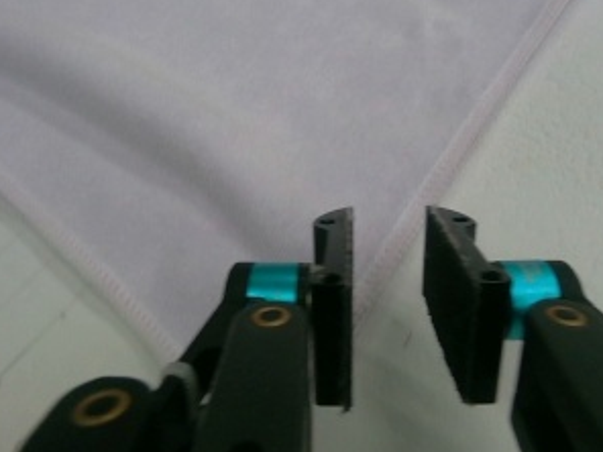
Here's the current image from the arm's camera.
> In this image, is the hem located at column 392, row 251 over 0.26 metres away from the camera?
No
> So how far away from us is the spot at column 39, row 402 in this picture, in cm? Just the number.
13.2
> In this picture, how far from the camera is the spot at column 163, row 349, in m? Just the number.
0.133
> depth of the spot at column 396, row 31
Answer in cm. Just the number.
19.3
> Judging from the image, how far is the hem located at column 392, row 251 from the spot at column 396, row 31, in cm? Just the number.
11.1
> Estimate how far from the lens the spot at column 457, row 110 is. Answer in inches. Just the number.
6.4
